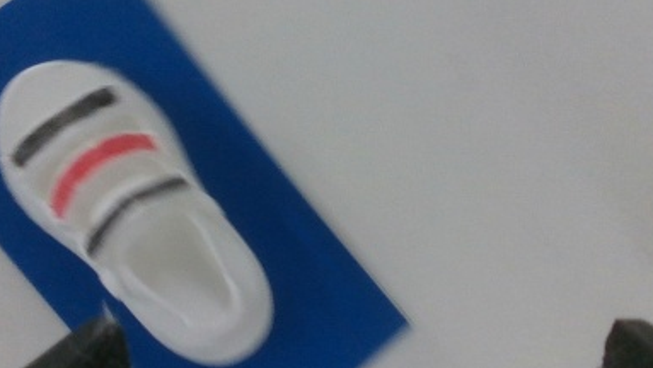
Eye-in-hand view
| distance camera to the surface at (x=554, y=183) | 33 cm |
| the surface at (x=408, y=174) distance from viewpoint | 32 cm |
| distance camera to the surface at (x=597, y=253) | 33 cm |
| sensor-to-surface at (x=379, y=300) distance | 31 cm |
